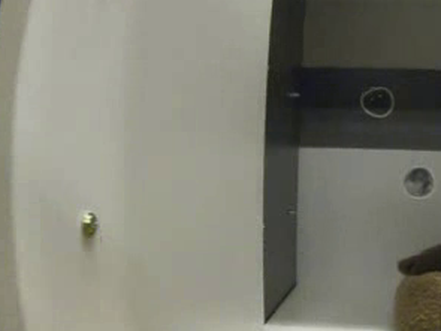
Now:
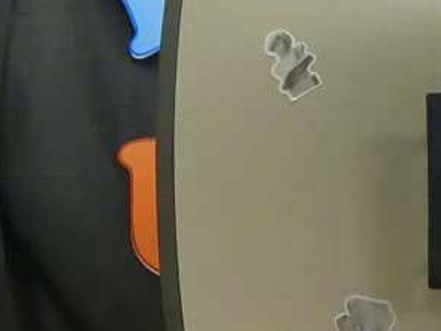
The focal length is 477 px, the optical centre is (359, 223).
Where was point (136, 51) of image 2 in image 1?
hidden
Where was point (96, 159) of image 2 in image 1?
hidden
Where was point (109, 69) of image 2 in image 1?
hidden
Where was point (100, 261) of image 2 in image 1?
hidden
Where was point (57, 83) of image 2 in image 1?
hidden
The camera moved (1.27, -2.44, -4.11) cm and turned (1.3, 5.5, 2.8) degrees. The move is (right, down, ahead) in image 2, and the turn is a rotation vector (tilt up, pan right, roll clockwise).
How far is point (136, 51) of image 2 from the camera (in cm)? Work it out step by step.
In image 1: hidden, so can't triangulate
Estimated depth ≈ 79.5 cm
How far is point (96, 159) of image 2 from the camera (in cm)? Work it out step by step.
In image 1: hidden, so can't triangulate
Estimated depth ≈ 77.7 cm
